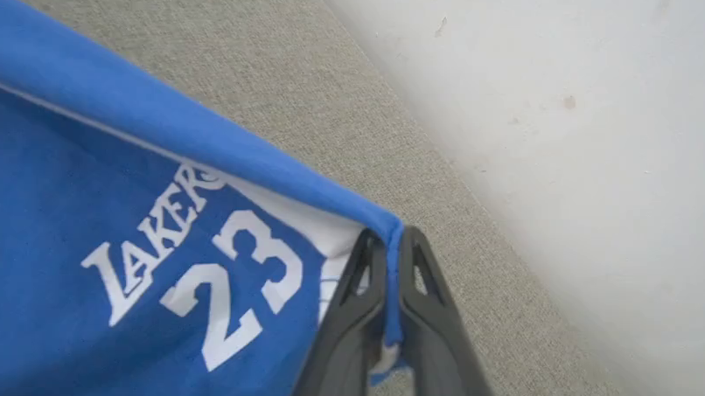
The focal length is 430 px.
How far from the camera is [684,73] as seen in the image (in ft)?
0.778

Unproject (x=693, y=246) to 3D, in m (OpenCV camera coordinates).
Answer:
(0.239, 0.034, 0.281)

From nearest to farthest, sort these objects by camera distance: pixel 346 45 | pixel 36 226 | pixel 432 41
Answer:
pixel 36 226 → pixel 346 45 → pixel 432 41

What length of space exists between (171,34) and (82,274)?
15.4cm

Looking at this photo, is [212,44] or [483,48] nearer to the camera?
[212,44]

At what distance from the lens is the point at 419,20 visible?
37.2 centimetres

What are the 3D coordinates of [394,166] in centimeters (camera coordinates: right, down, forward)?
(2.8, -2.1, 28.2)

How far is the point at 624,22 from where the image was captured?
0.817 ft

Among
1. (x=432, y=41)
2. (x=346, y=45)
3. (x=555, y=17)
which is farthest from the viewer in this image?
(x=432, y=41)

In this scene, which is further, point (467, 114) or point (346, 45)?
point (467, 114)

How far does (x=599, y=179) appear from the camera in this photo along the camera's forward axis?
31.3cm

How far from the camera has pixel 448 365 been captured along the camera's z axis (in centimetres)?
6.5

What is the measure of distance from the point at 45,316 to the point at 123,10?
176mm

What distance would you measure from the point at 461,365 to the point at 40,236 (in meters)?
0.163

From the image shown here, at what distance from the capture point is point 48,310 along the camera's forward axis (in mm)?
156

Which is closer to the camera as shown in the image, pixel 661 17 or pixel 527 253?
pixel 661 17

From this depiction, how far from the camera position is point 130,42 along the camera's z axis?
242 mm

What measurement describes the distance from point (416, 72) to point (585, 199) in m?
0.190

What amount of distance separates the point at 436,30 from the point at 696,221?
0.811 ft

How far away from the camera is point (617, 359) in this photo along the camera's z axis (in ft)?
1.233

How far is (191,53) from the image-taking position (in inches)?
10.09

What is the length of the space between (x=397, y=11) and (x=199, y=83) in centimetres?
21.6

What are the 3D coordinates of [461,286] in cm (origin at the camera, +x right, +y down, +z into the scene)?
(6.5, 5.3, 25.5)
